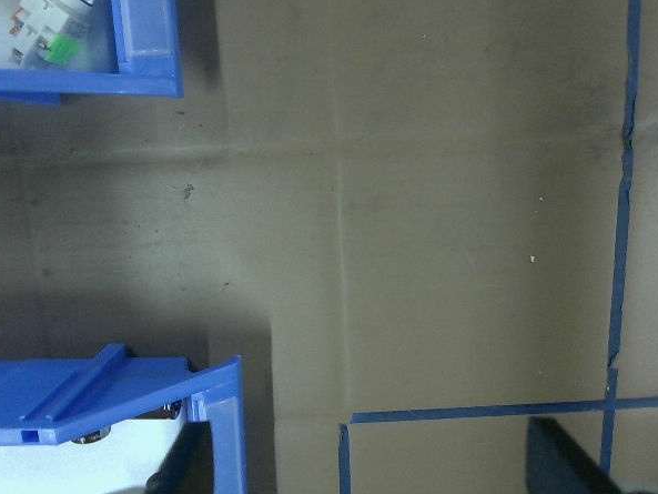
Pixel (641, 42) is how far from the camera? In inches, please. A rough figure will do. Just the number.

16

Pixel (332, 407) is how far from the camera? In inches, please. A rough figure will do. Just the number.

18

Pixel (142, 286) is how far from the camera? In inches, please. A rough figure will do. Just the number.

17

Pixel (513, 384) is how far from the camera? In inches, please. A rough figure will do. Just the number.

18

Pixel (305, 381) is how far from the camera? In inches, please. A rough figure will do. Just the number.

18

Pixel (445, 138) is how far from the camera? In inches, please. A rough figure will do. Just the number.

16

